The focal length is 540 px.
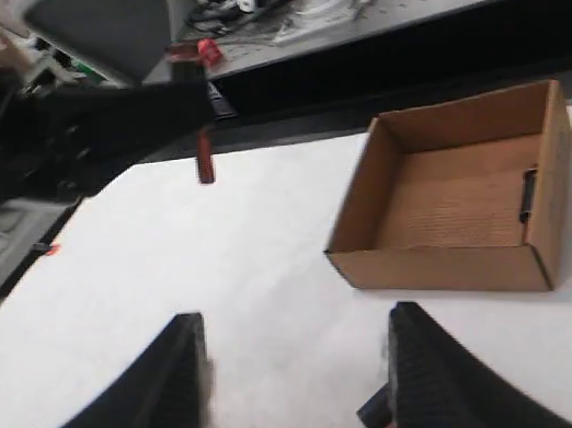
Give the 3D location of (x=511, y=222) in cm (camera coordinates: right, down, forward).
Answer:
(16.1, 0.6, 38.4)

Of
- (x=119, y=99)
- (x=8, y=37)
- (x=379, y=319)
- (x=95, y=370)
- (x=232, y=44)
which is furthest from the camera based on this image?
(x=8, y=37)

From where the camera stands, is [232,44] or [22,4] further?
[22,4]

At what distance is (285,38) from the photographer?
0.659 metres

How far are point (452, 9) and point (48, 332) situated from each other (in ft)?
1.815

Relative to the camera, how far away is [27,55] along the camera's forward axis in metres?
2.045

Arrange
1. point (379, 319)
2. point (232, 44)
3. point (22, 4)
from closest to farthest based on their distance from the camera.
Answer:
point (379, 319)
point (232, 44)
point (22, 4)

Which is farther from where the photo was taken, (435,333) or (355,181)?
(355,181)

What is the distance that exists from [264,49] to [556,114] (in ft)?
1.327

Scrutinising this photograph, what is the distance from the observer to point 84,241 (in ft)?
2.382

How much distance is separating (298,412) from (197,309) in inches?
6.48

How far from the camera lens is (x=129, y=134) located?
0.947ft

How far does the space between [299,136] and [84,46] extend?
84.6 centimetres

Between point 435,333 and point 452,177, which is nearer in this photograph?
point 435,333

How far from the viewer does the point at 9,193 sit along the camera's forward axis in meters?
0.274

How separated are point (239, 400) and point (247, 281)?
0.373 ft

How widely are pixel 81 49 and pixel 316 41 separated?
2.763 feet

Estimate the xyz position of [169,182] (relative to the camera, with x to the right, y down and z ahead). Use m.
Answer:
(-0.156, -0.043, 0.709)

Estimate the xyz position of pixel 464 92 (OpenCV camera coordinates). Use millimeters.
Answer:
(173, -118, 513)

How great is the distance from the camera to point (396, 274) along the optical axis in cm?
38.8

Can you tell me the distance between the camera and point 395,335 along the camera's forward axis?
11.3 centimetres

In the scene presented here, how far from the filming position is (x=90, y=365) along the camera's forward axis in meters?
0.538

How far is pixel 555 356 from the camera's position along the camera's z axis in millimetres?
312
